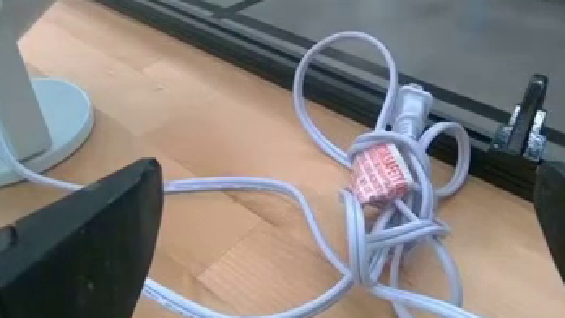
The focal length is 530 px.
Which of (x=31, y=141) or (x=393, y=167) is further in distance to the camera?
(x=31, y=141)

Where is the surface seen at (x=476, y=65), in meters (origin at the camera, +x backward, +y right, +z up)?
(-2.008, 0.757, 0.365)

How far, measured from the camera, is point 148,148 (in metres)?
0.33

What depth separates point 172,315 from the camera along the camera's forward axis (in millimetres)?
239

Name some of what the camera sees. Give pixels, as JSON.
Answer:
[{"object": "tangled white cable", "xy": [406, 236]}]

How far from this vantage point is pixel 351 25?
90.96 inches

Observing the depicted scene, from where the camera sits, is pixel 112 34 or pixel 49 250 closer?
pixel 49 250

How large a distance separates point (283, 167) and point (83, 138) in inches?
4.98

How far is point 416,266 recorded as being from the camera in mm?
250

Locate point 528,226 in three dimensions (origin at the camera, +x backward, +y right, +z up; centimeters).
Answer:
(-26.7, 12.5, -3.4)

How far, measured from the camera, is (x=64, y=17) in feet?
1.54

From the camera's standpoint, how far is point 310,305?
0.22m

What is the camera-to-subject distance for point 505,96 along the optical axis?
1.85 m

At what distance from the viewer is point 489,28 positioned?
2.24m

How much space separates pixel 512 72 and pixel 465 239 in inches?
75.40

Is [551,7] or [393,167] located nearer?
[393,167]

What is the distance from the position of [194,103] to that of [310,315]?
186 millimetres

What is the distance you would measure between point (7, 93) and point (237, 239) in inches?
5.76
